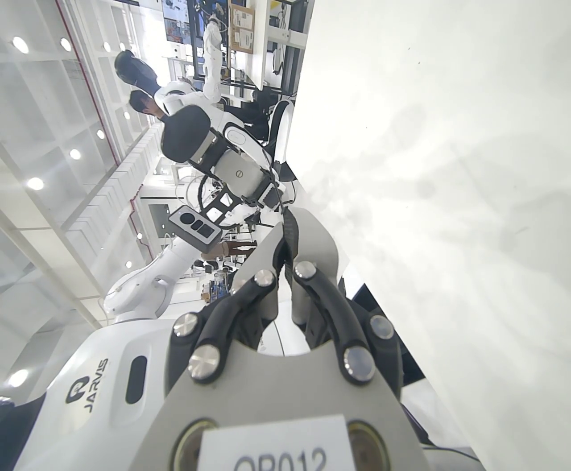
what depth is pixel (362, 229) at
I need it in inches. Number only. 12.8
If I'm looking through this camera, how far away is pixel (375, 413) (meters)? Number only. 0.050
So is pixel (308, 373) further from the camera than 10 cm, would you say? no
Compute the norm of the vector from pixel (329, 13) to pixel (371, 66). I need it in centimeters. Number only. 18.4
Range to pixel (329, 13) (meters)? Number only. 0.361
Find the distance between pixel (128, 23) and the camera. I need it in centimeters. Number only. 375.5
